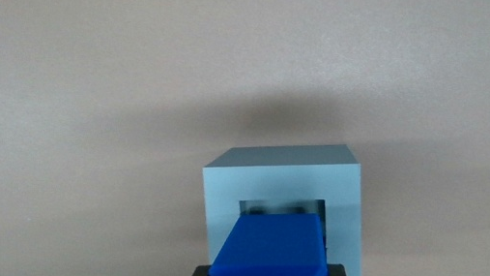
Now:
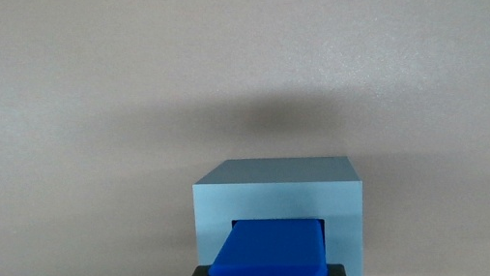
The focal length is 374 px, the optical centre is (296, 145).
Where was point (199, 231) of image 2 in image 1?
[209, 217]
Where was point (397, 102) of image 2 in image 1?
[392, 90]
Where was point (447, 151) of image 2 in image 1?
[439, 136]
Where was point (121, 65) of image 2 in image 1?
[128, 58]
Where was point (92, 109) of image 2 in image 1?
[101, 101]
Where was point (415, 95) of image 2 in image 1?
[408, 84]
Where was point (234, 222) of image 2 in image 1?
[242, 203]
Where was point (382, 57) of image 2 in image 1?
[377, 48]
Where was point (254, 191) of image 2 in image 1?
[260, 174]
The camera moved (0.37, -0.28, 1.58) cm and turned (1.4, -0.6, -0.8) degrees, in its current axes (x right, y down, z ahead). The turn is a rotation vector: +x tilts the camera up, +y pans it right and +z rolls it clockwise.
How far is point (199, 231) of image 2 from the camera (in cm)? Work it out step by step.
Same point in image 1: (209, 217)
Lens distortion: small
With the camera's turn undone = (209, 217) rotated by (-1.4, 0.6, 0.8) degrees = (212, 225)
Disparity in x = 212 - 199 = 13 px
Pixels from centre = 212 - 296 = -84 px
Depth = (focal length * move right - pixels from centre * move ahead) / disparity = (374 * 0.37 - (-84) * 1.58) / 13 = (138.38 - (-132.72)) / 13 = 271.1 / 13 = 20.9 cm
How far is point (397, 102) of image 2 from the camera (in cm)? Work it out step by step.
Same point in image 1: (392, 90)
Lens distortion: small
With the camera's turn undone = (392, 90) rotated by (-1.4, 0.6, 0.8) degrees = (397, 101)
Disparity in y = 101 - 102 = -1 px, too small to triangulate
Depth: about 26.9 cm
